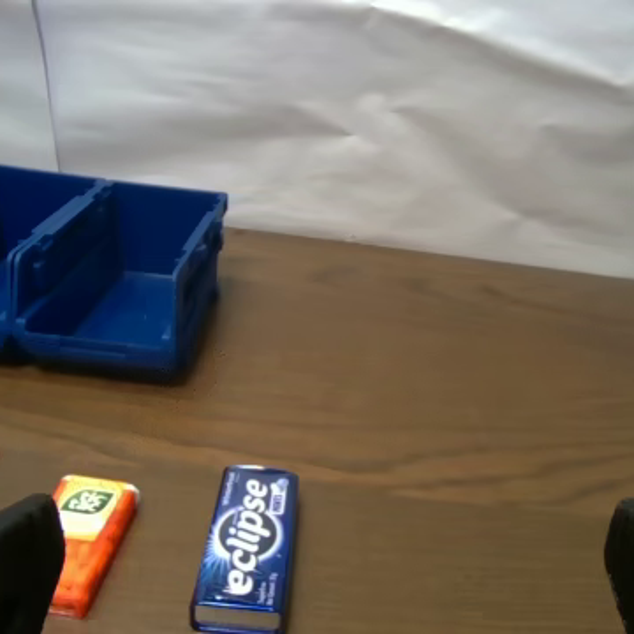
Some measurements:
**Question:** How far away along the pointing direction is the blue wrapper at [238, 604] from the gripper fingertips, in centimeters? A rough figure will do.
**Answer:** The forward distance from the fingertips along the approach axis to the blue wrapper at [238, 604] is 7 cm.

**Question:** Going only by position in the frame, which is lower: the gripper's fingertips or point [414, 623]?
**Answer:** In the frame, point [414, 623] appears lower than the gripper's fingertips.

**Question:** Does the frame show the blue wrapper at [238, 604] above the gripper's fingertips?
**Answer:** No.

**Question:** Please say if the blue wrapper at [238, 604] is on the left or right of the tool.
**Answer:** To bring the tool in line with the blue wrapper at [238, 604], nudge it left.

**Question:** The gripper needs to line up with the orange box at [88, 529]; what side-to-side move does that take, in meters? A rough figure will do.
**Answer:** The side offset from the fingertips to the orange box at [88, 529] works out to 0.04 m left.

